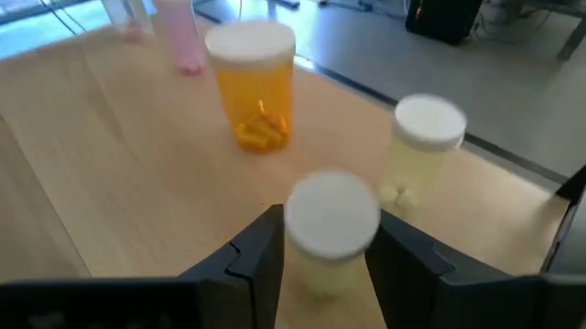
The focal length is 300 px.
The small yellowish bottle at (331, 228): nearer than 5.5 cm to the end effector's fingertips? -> Yes
